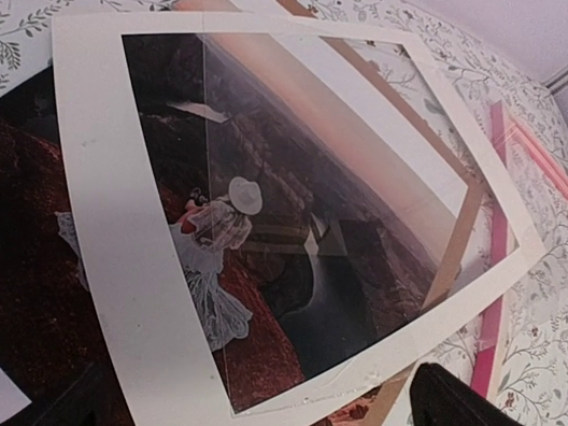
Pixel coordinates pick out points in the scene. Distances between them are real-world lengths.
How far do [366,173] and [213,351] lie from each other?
17.0cm

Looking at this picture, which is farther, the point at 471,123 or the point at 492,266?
the point at 471,123

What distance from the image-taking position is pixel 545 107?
23.43 inches

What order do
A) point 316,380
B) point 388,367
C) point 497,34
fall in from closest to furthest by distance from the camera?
point 316,380 < point 388,367 < point 497,34

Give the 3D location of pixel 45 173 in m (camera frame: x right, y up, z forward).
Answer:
(-0.131, 0.021, 0.171)

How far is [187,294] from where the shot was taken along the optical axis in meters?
0.18

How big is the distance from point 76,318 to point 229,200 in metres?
0.11

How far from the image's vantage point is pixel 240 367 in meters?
0.18

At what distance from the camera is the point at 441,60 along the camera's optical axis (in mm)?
425

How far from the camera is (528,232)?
328mm

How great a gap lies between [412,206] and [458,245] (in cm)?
6.2

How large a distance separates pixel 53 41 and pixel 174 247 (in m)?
0.17

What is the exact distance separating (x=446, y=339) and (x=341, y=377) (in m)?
0.11

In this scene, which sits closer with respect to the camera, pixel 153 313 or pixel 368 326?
pixel 153 313

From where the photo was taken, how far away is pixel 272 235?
21.9 cm

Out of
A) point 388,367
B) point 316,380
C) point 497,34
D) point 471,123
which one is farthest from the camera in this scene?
point 497,34

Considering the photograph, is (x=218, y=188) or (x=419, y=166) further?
(x=419, y=166)

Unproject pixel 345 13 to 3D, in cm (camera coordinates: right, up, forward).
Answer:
(7.2, 22.2, 36.5)

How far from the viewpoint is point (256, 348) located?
7.49 inches

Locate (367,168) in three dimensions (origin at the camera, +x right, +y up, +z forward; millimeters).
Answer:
(64, 34, 276)

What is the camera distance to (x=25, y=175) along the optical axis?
16.5cm

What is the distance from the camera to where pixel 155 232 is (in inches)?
7.44

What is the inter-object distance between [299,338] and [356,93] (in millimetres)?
212
